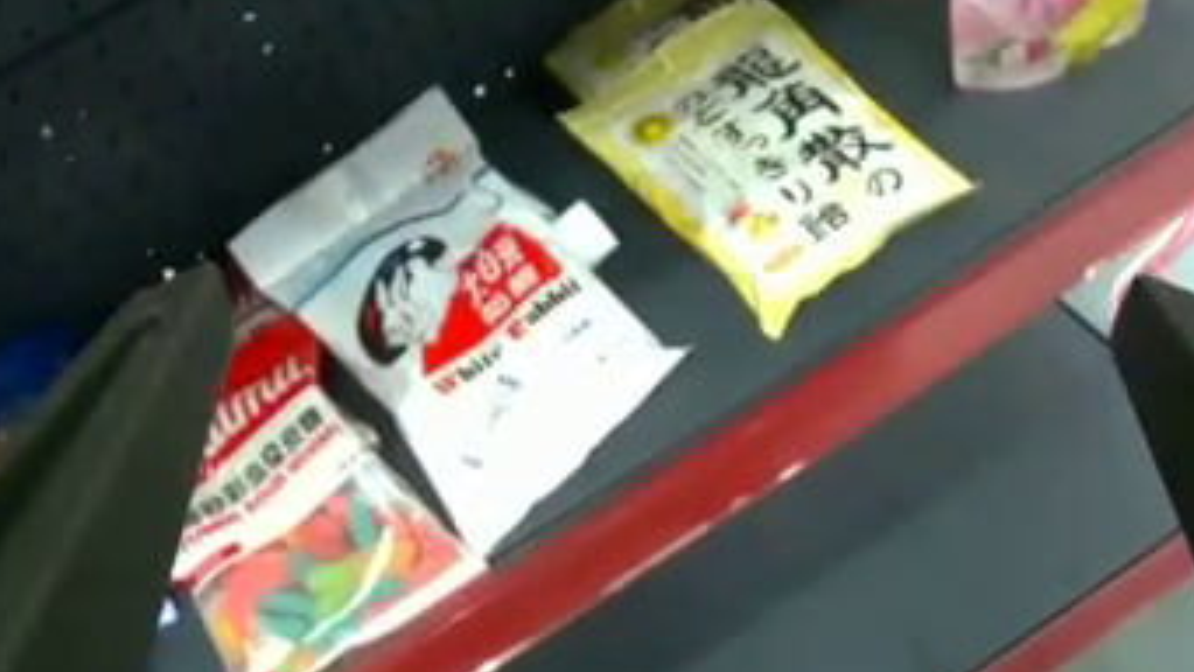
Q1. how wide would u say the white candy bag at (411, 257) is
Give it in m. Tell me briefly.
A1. That'd be about 0.127m.

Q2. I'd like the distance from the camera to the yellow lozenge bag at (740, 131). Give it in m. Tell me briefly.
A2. Depth: 0.616m.

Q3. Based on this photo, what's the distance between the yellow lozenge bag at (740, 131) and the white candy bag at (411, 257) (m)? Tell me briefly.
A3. 0.186m

